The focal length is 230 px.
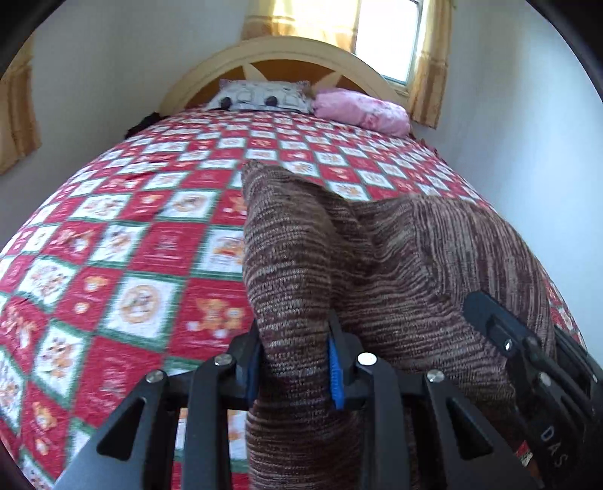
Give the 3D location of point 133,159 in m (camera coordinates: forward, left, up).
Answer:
(0.513, 0.477, 0.287)

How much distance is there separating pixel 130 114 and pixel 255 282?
81.93 inches

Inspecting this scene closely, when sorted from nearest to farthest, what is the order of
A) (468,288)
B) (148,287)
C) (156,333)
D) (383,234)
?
1. (468,288)
2. (383,234)
3. (156,333)
4. (148,287)

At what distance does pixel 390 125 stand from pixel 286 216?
127.6 cm

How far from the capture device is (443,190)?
22.71 inches

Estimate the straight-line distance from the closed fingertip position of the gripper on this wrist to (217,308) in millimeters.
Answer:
121

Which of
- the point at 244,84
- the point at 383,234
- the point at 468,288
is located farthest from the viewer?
the point at 244,84

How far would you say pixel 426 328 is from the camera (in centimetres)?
10.7

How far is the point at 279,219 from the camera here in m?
0.118

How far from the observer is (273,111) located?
109.7 centimetres

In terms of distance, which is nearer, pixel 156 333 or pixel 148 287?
pixel 156 333

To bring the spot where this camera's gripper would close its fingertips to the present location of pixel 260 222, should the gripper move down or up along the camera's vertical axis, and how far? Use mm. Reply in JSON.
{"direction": "up", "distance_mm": 53}

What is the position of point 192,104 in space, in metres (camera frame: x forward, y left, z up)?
(1.278, 0.741, 1.097)

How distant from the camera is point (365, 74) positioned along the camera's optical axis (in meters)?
1.150

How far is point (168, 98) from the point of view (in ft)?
3.994

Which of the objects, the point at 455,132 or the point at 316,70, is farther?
the point at 455,132

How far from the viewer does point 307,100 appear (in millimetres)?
1165

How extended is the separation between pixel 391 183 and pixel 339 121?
2.532 ft

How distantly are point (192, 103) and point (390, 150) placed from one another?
1397 mm

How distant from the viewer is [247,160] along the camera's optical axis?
0.521 m

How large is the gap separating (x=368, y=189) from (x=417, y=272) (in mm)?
388

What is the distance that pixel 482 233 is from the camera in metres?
0.110

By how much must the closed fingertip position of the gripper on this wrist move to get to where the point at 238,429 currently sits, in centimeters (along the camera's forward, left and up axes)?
(0.8, 4.4, -10.0)

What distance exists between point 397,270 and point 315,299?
65 millimetres

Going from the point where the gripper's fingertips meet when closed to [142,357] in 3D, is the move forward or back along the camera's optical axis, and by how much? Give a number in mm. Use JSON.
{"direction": "forward", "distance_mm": 35}

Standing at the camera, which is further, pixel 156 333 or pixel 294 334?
pixel 156 333

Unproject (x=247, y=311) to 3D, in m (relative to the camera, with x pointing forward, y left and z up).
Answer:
(0.223, 0.047, -0.056)
